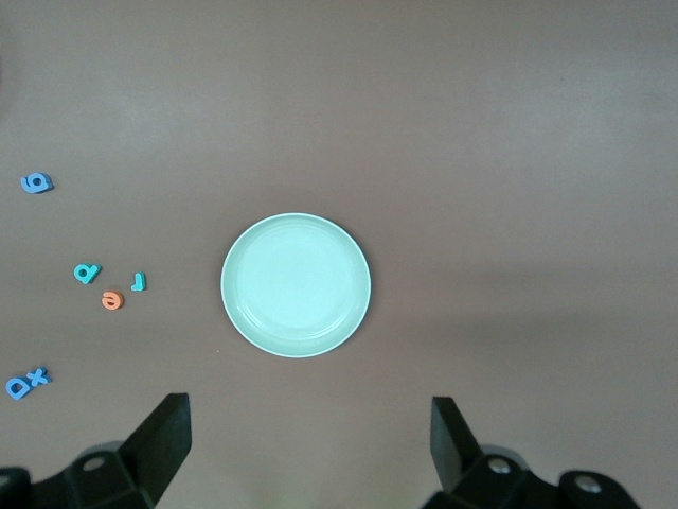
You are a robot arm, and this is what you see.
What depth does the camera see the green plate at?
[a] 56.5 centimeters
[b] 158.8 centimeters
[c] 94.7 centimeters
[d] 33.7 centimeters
[a] 56.5 centimeters

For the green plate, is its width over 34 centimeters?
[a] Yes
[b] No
[b] No

